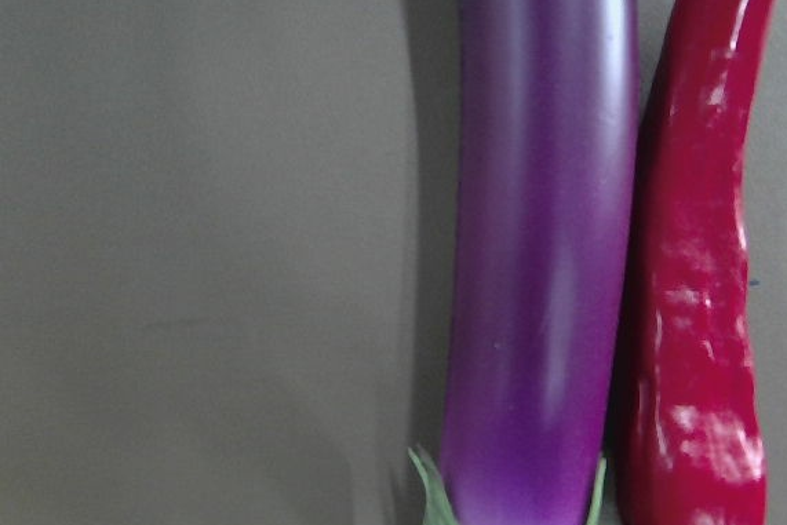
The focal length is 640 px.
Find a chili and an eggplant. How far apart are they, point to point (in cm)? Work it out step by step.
Chili: pixel (695, 321), depth ≈ 14.7 cm
Eggplant: pixel (538, 250), depth ≈ 13.9 cm
Difference in the image plane ≈ 4.1 cm
Depth difference = 14.7 - 13.9 = 0.8 cm
Straight-line distance = √(difference in the image plane² + depth difference²) = √(4.1² + 0.8²) = 4.2 cm
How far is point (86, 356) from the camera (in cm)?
16.6
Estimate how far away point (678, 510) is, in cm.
14.1
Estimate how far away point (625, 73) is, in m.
0.143
